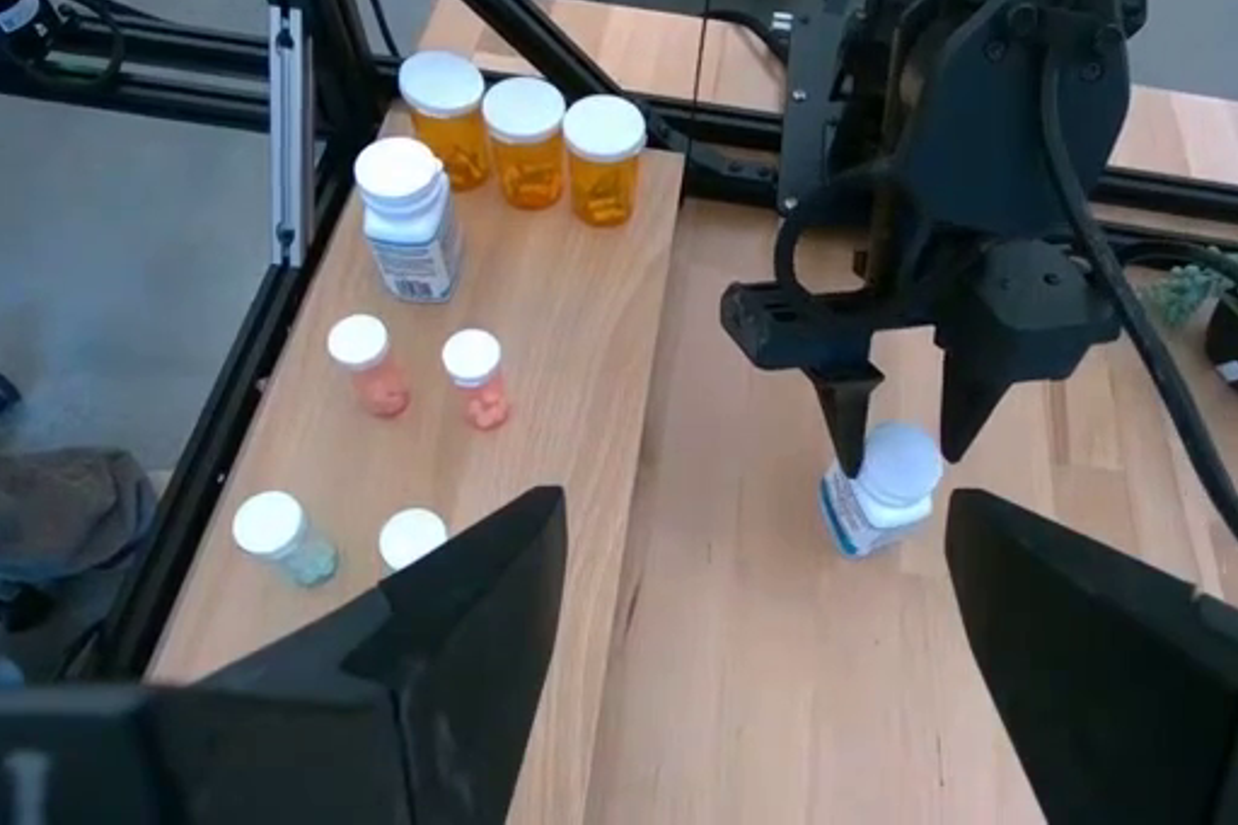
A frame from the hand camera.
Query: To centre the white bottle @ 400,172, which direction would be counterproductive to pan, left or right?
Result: right
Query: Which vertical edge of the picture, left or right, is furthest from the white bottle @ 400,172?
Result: right
